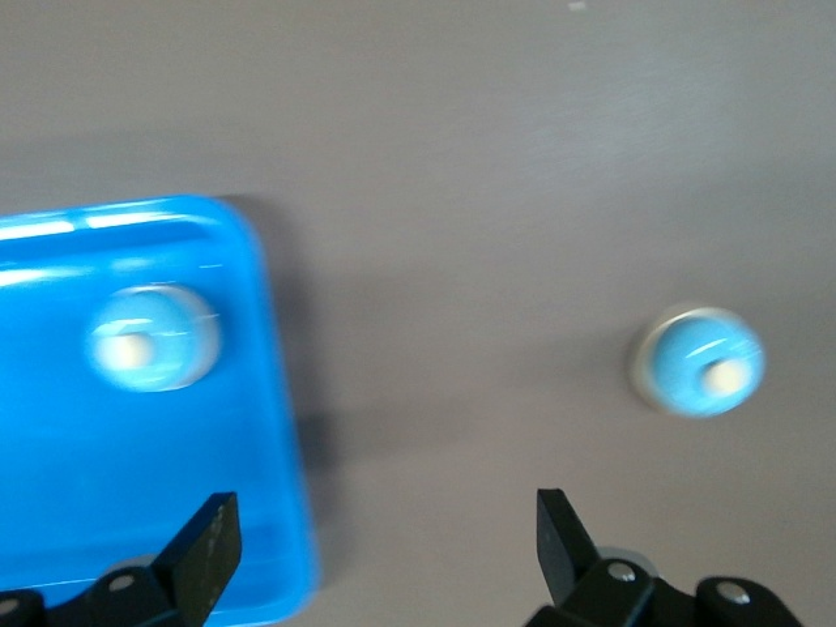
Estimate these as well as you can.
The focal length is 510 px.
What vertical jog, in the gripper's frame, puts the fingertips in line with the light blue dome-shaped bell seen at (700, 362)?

up by 22 millimetres

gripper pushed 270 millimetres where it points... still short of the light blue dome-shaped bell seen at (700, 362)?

no

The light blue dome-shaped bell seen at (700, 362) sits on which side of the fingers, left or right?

right

